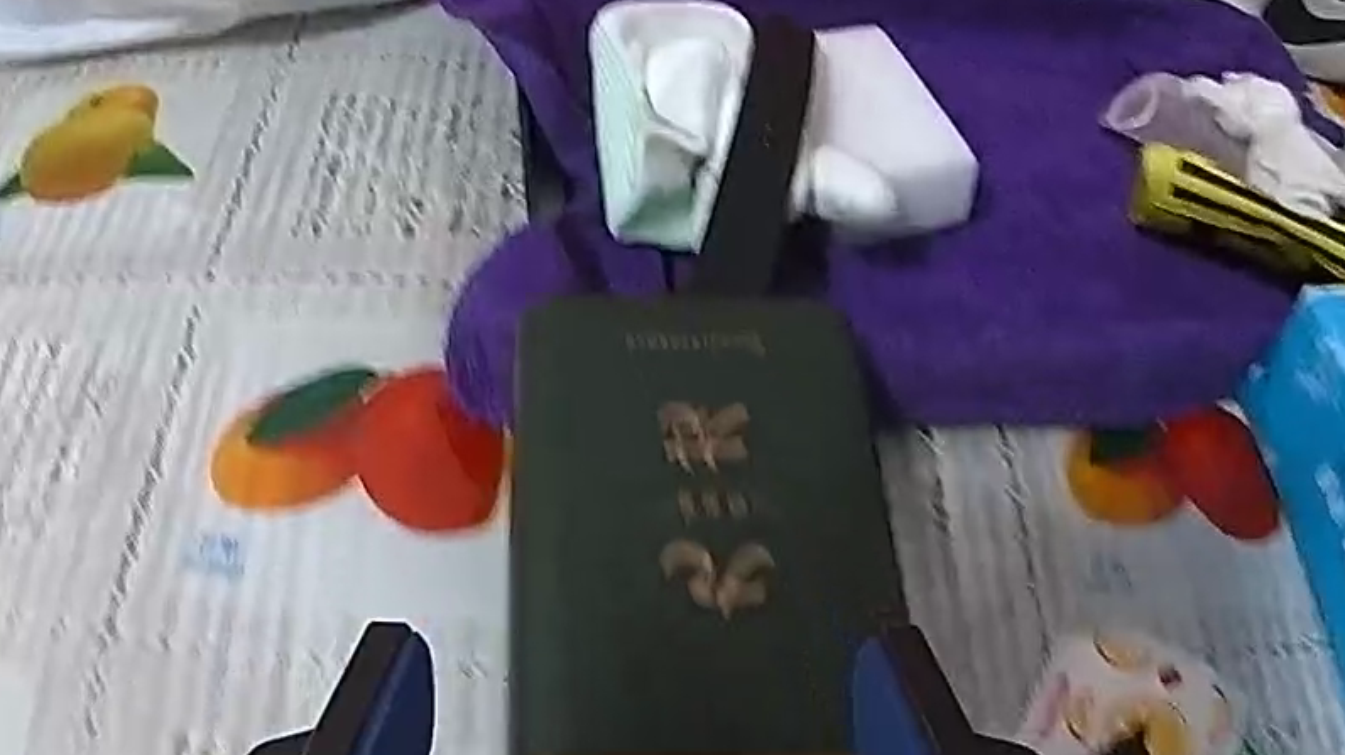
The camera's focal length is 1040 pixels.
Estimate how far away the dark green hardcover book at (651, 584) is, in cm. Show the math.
Physical size ≈ 7.5 cm
Opposite edges: (512, 584), (899, 584)
Size in pixels = 899 - 512 = 387 px
Depth = focal length × physical size / size in pixels = 1040 × 7.5 / 387 = 20.2 cm
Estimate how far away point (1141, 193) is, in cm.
32.8
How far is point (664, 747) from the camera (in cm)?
17.5
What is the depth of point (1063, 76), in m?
0.415
